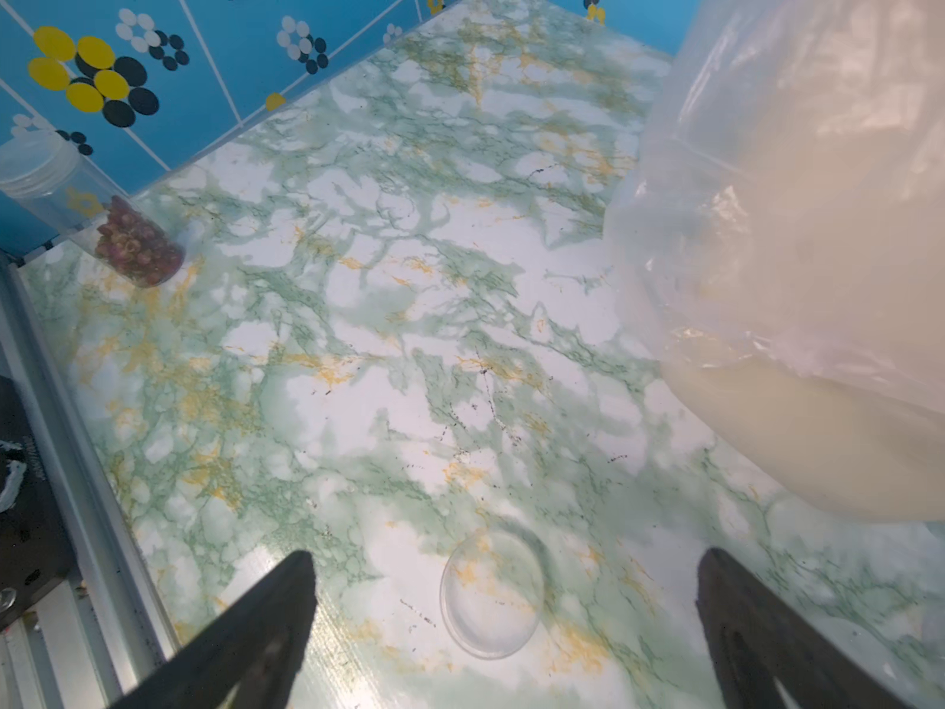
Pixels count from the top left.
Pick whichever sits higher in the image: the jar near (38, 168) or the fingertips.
the jar near (38, 168)
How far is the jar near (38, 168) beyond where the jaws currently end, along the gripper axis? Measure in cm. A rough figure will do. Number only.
25
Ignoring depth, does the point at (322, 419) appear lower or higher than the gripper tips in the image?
higher
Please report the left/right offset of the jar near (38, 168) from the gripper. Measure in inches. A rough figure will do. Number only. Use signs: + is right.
-13
